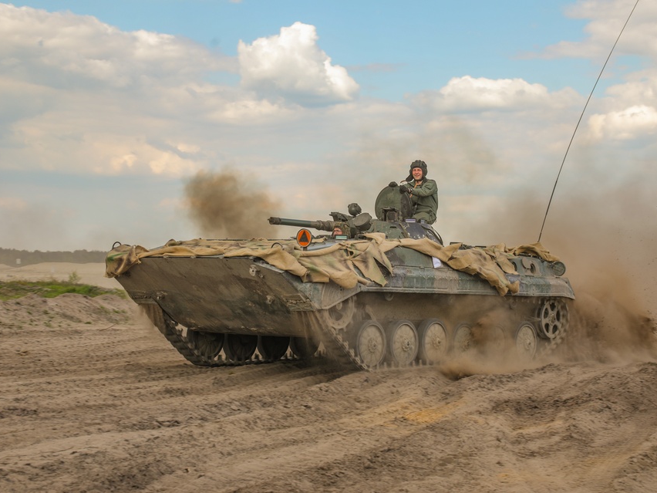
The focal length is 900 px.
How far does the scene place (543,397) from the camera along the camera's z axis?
8.88 m

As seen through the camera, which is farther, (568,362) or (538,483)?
(568,362)

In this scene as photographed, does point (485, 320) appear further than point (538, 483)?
Yes

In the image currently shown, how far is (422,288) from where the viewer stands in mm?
11363

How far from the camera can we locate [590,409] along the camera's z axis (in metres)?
7.95

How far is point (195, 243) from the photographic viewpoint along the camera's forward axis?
1066 centimetres

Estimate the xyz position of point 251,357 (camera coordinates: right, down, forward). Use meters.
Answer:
(-1.11, 1.61, 13.04)

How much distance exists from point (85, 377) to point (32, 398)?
77.3 inches

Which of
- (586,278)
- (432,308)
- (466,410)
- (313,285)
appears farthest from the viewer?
(586,278)

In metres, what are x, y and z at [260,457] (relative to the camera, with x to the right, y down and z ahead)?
(-0.48, 1.49, 6.36)

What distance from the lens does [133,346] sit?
48.6 feet

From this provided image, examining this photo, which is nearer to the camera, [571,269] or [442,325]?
[442,325]

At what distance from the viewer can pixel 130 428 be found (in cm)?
727

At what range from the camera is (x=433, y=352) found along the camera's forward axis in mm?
12032

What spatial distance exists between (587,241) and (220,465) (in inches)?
485

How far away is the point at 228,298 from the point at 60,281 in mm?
16318

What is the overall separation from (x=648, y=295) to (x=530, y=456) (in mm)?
10640

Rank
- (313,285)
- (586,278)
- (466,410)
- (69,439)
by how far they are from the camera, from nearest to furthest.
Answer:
(69,439) → (466,410) → (313,285) → (586,278)

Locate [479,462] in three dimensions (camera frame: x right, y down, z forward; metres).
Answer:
(1.04, 1.49, 6.21)

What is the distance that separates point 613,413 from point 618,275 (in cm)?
808

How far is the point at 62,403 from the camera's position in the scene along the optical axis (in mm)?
8418

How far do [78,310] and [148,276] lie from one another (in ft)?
29.8

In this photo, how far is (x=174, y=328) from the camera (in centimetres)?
1201
